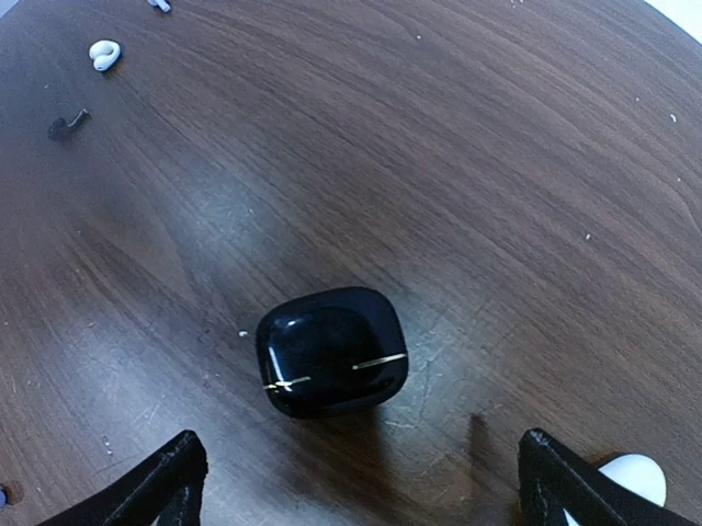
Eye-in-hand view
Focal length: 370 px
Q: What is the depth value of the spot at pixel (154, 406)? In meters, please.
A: 0.139 meters
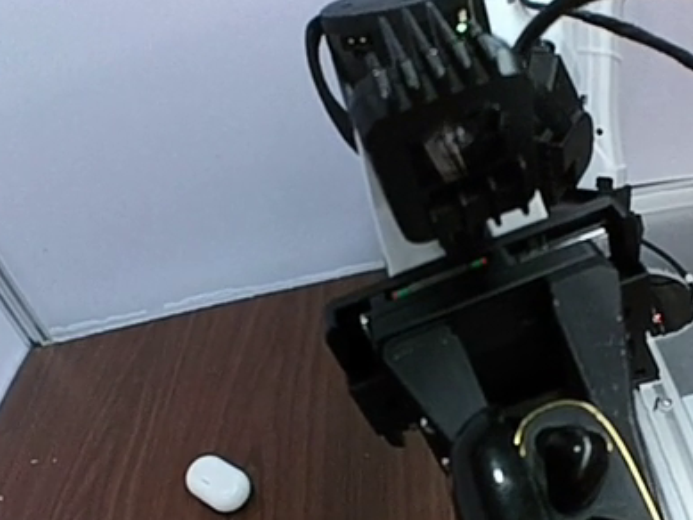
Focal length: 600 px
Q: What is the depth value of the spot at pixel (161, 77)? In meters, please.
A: 0.645 meters
